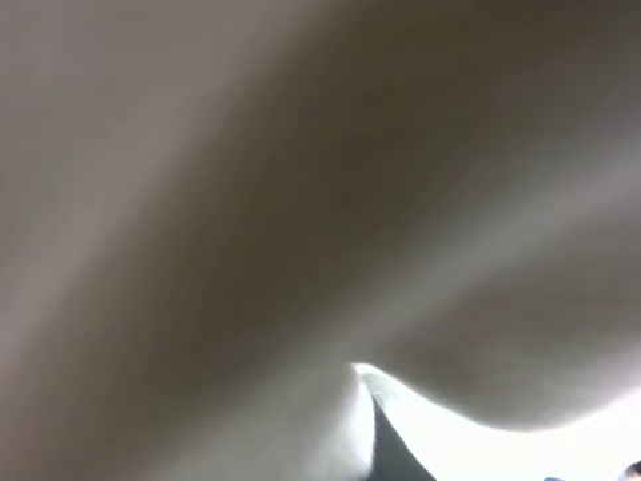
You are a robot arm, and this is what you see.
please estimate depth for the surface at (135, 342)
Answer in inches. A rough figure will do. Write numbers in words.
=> three inches
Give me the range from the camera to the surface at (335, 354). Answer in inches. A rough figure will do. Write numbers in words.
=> three inches
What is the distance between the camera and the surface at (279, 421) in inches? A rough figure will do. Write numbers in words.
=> three inches
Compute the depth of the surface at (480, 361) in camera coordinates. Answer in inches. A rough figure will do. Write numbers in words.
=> three inches
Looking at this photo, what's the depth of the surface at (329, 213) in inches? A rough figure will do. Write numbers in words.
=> three inches
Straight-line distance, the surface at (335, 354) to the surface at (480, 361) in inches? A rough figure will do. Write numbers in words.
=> one inch
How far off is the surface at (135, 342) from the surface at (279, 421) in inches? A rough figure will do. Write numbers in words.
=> one inch
